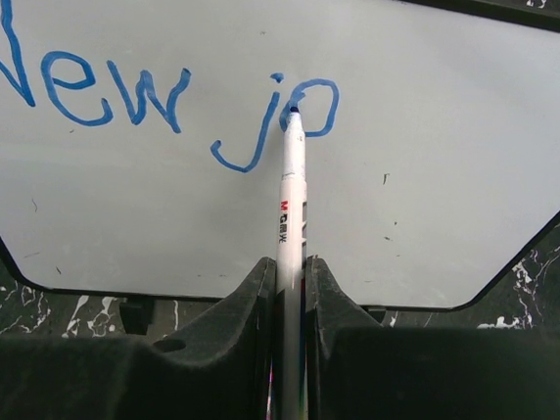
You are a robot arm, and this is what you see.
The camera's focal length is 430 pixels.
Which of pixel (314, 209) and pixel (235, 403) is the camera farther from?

pixel (314, 209)

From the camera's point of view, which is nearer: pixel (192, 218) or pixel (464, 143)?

pixel (464, 143)

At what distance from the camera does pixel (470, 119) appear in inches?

6.6 in

